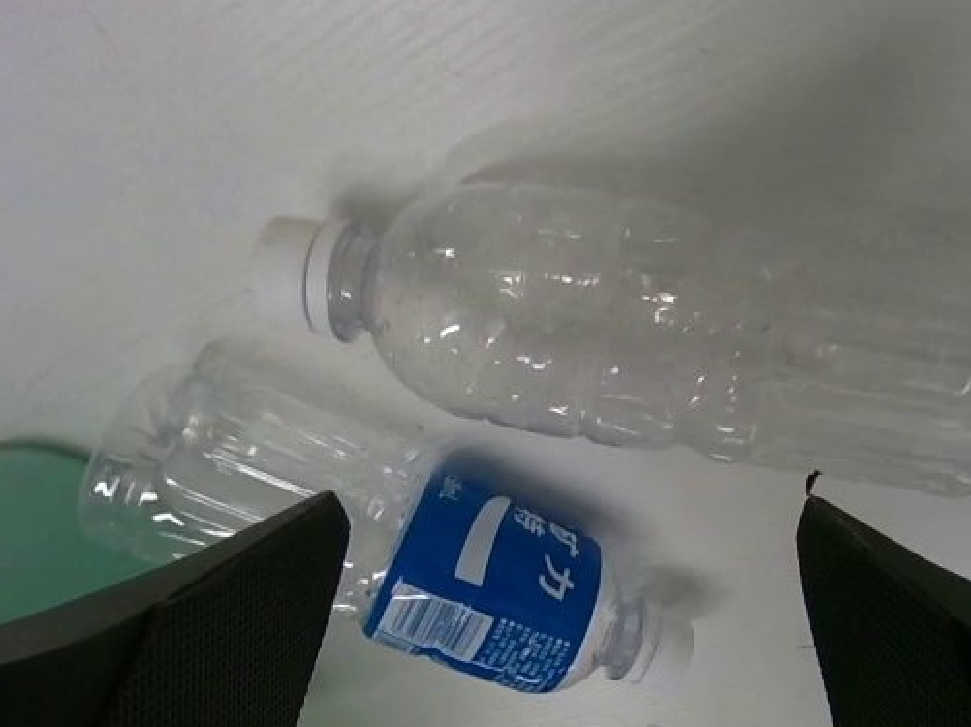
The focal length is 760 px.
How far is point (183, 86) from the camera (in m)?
0.207
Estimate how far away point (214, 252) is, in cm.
23.9
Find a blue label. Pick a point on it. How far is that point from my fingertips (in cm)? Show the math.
Where the fingertips would meet: pixel (569, 509), depth ≈ 14.9 cm
Blue label: pixel (491, 586), depth ≈ 24.7 cm
Ahead = object depth - fingertip depth = 24.7 - 14.9 = 9.8 cm
Right of the fingertips ≈ -2.9 cm
Down from the fingertips ≈ 3.6 cm
Straight-line distance = √(ahead² + right² + down²) = √(9.8² + (-2.9)² + 3.6²) = 10.8 cm
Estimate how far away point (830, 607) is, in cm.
12.7
